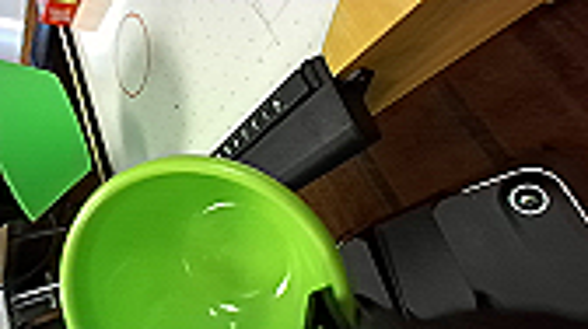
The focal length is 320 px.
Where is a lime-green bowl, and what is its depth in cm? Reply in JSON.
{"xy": [197, 250], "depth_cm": 15.6}
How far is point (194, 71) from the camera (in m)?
0.380
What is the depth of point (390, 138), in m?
1.030
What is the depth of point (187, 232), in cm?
15.2
